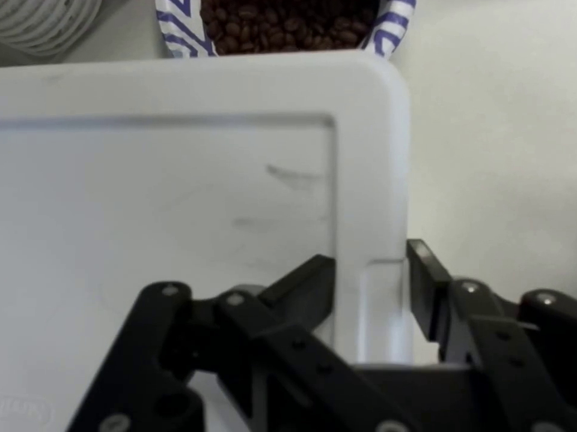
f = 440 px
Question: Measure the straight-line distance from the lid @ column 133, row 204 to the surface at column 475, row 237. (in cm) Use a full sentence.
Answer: The actual distance between the lid @ column 133, row 204 and the surface at column 475, row 237 is close to 19.3 centimetres.

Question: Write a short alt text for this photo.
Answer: A black gripper closes around the edge of a white plastic lid or tray, near a container of brown beans.

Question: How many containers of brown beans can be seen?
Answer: Just one

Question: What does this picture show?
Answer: It shows a black robotic gripper with its jaws on either side of the rim of a flat white plastic object on a pale surface, with a blue-and-white patterned container of dark brown beans behind it and a white ridged object in the top left corner.

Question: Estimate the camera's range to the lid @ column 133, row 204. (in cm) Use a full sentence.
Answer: The picture puts the lid @ column 133, row 204 at a depth of 17.3 centimetres.

